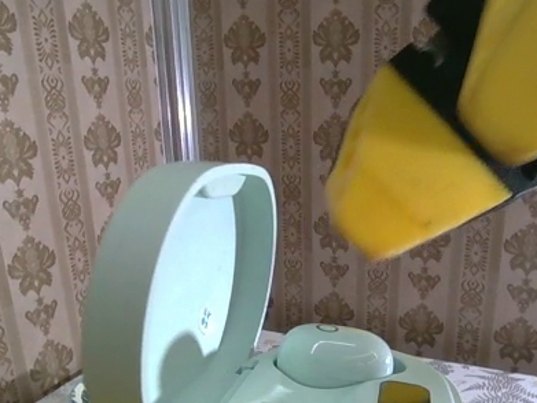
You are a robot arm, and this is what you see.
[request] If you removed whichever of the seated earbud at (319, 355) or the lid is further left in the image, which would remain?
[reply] The seated earbud.
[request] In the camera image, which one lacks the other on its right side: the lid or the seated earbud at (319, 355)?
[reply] The seated earbud.
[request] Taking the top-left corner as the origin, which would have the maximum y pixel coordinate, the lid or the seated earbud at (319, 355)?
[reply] The seated earbud.
